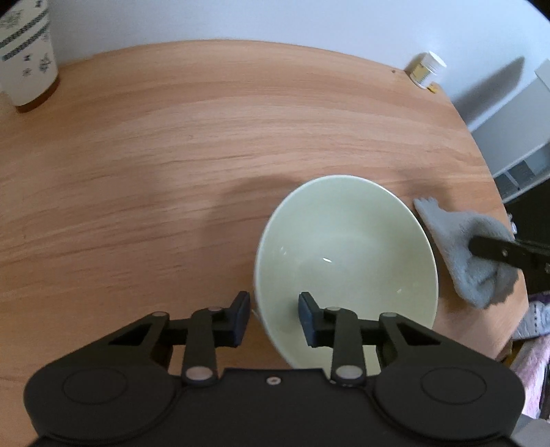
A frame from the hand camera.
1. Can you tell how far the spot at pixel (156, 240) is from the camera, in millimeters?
It's about 164 millimeters away.
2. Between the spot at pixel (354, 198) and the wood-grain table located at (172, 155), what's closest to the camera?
Pretty sure it's the spot at pixel (354, 198).
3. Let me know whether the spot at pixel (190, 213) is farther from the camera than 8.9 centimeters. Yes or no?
Yes.
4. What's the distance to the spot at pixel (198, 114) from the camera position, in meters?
0.204 meters.
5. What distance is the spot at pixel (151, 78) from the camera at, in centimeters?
It's 20.3 centimeters away.
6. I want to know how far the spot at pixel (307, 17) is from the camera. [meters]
Its depth is about 0.236 meters.
